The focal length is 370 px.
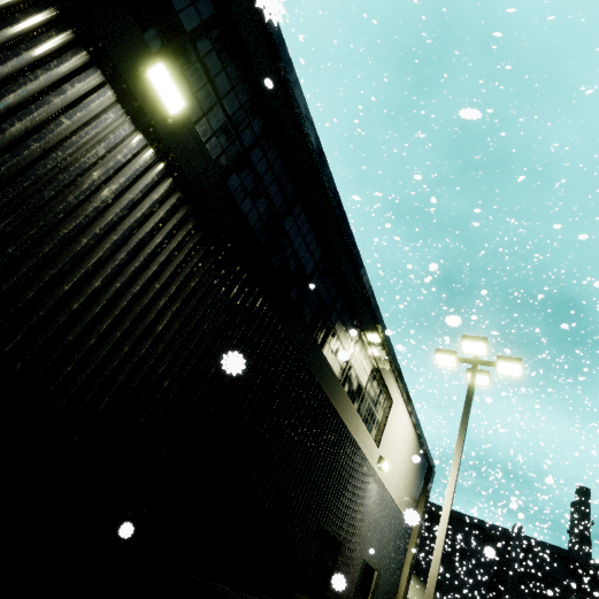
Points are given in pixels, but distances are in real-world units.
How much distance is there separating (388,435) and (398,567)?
18.0 feet

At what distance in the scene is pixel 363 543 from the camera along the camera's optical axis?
941 cm

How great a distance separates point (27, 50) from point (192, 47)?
2025 millimetres

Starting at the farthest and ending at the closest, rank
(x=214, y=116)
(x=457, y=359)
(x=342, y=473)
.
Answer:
(x=457, y=359), (x=342, y=473), (x=214, y=116)

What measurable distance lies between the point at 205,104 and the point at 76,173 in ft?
6.75

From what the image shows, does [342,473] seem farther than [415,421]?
No

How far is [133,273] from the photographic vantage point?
3.69 meters

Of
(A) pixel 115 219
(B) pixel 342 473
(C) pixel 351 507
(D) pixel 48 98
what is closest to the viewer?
(D) pixel 48 98

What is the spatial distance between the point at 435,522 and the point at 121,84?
54451 mm

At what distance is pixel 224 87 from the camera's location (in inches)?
191

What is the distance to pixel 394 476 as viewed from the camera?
1128 centimetres

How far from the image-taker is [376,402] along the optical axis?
1002 centimetres

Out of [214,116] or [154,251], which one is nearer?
[154,251]

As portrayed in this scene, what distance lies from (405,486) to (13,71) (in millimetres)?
13732

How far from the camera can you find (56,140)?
306cm

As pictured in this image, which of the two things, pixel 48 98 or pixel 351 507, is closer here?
pixel 48 98

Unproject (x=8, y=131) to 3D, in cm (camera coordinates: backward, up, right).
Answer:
(-278, 128, -223)

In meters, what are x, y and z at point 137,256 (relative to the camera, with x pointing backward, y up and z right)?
(-3.72, 0.43, -1.67)

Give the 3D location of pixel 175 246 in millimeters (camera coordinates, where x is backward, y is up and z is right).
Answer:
(-4106, 583, -1402)

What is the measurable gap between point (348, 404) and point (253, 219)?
481cm

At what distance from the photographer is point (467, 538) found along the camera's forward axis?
42943 mm

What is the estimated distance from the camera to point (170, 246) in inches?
160

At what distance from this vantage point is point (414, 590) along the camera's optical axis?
41214mm
